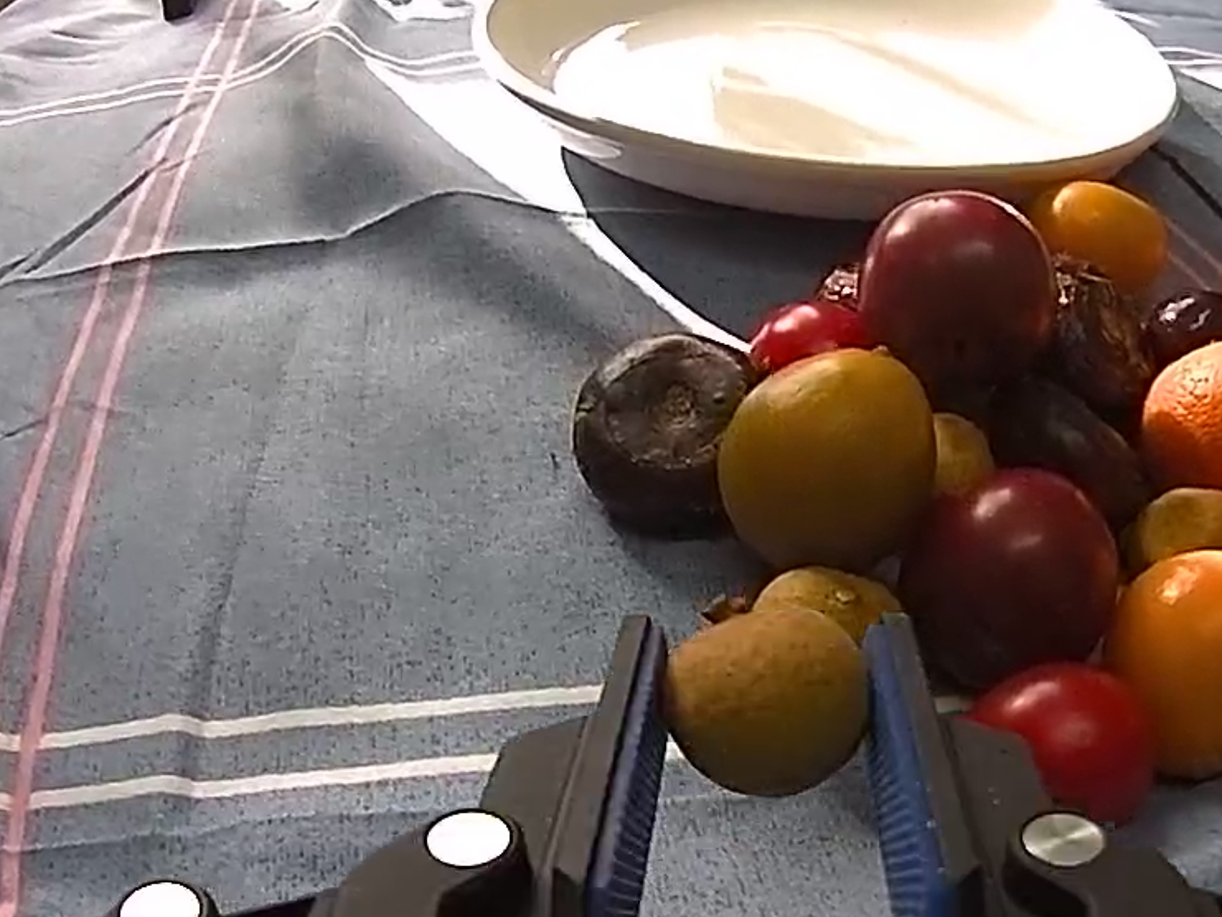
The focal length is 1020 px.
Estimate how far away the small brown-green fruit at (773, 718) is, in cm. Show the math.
Physical size ≈ 2.2 cm
Edge pixels: (740, 614), (798, 793)
Size in the image = √((798 - 740)² + (793 - 614)²) = 188 px
Distance from the camera = focal length · physical size / size in the image = 1020 · 2.2 / 188 = 11.9 cm
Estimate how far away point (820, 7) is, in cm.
43.0
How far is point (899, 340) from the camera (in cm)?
19.9
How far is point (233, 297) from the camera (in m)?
0.256
